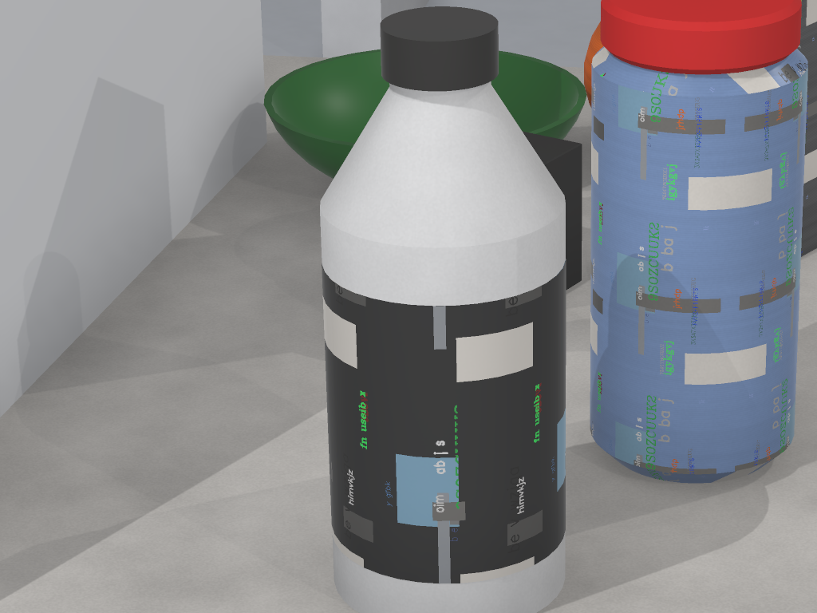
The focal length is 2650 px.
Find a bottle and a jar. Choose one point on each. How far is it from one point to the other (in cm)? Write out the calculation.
Bottle: at (445, 338), depth ~ 67.1 cm
Jar: at (696, 234), depth ~ 74.3 cm
Difference across the image ~ 7.7 cm
Depth difference = 74.3 - 67.1 = 7.2 cm
Distance = sqrt(difference across the image**2 + depth difference**2) = sqrt(7.7**2 + 7.2**2) = 10.5 cm
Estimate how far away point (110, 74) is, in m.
0.897
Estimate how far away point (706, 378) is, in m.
0.761
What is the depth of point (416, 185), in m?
0.664
